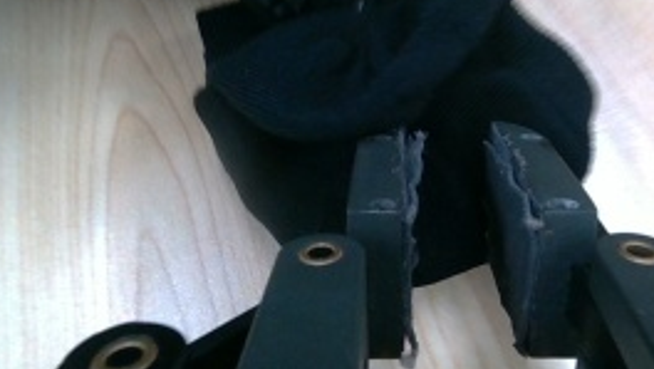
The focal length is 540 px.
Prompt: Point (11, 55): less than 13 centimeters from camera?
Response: nope

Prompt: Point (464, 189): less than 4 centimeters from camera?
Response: nope

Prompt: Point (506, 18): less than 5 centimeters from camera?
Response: nope

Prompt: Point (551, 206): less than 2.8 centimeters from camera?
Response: nope

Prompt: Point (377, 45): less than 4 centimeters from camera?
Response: nope

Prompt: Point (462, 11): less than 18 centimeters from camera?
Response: yep

